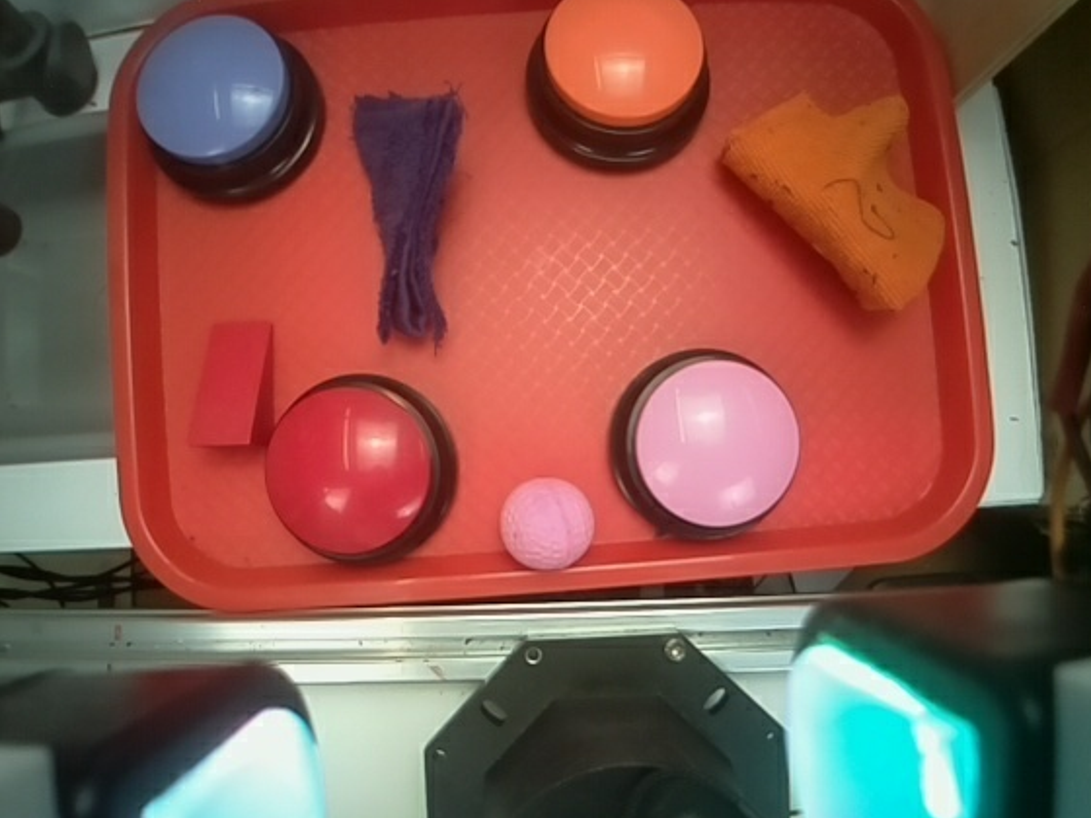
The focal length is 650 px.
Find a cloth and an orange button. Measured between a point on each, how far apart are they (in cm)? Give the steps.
Cloth: pixel (840, 195), depth ≈ 26.8 cm
Orange button: pixel (622, 63), depth ≈ 26.3 cm
Gap in the image plane ≈ 10.8 cm
Depth gap = 26.8 - 26.3 = 0.5 cm
Straight-line distance = √(gap in the image plane² + depth gap²) = √(10.8² + 0.5²) = 10.8 cm
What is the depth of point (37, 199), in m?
0.304
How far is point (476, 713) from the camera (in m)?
0.280
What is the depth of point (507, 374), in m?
0.297
